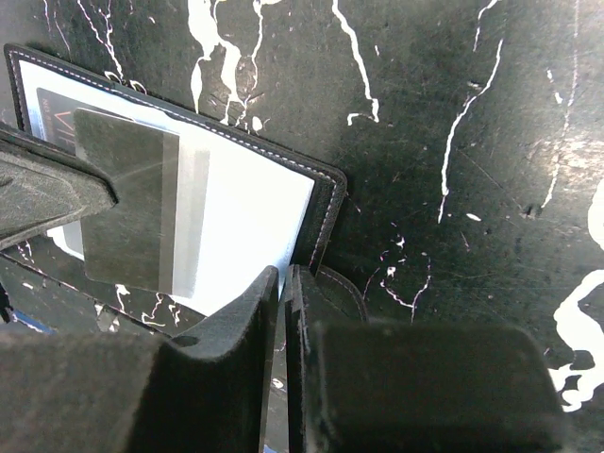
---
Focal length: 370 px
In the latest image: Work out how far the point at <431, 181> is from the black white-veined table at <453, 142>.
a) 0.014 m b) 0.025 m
a
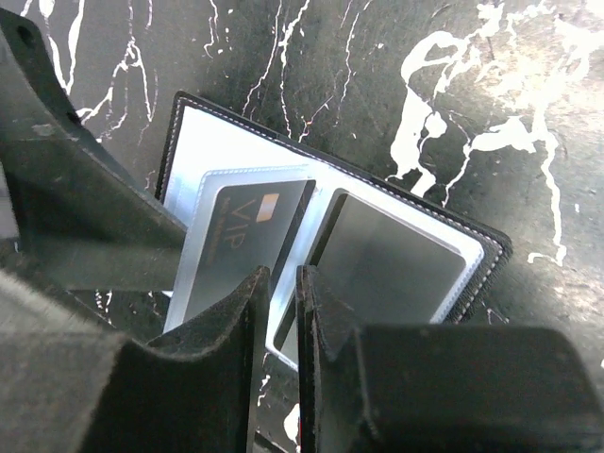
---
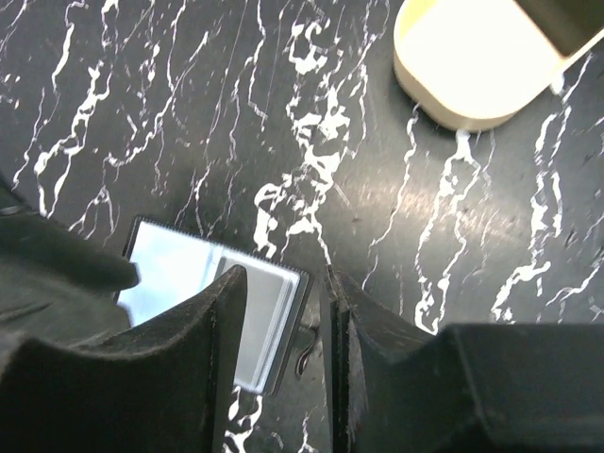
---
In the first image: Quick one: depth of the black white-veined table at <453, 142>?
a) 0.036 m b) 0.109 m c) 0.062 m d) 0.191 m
b
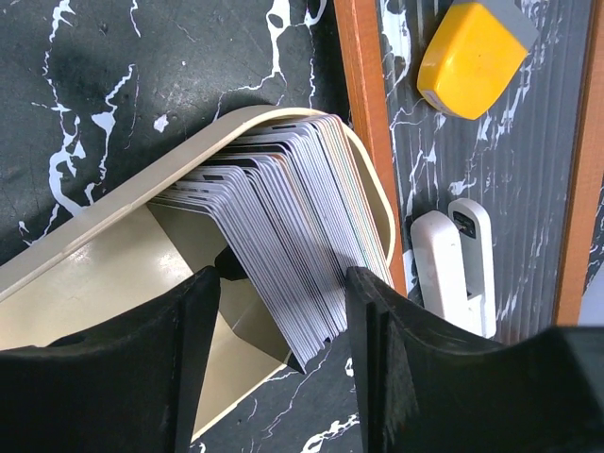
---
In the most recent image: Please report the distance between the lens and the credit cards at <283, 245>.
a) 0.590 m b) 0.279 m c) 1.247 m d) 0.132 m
d
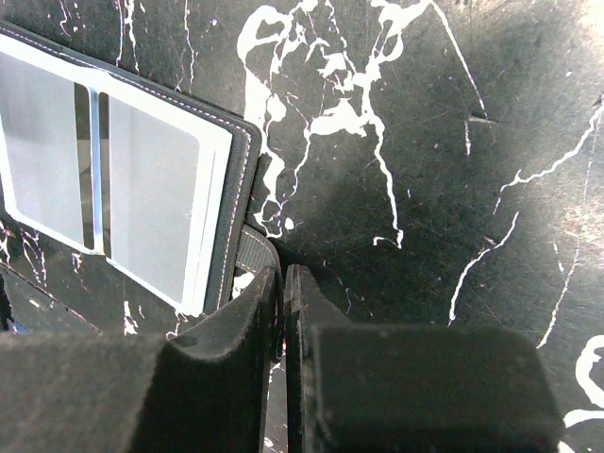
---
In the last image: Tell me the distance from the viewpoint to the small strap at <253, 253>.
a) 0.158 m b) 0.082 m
a
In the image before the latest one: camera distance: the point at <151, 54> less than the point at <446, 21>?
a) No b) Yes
b
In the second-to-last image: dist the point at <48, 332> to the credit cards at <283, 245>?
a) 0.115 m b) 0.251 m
a
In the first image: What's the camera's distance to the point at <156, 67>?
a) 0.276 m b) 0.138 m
b
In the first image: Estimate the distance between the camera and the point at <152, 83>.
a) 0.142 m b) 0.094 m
a
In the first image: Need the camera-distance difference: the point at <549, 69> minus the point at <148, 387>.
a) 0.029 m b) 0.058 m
b
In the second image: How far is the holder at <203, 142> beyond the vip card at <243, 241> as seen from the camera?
0.030 m
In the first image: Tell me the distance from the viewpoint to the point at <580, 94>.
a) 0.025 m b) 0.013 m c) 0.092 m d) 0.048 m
c
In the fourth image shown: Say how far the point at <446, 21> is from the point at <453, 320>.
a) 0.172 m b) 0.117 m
a
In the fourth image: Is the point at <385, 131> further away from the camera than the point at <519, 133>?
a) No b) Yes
a
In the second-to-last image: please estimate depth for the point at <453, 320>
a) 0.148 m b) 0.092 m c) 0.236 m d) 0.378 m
c
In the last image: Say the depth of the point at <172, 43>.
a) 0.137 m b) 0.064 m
a
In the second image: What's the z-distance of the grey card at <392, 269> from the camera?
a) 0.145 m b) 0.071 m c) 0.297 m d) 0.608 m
a
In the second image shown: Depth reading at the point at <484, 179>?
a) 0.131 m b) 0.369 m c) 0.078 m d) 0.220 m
a
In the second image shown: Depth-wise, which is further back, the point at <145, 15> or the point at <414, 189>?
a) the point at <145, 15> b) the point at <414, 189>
a
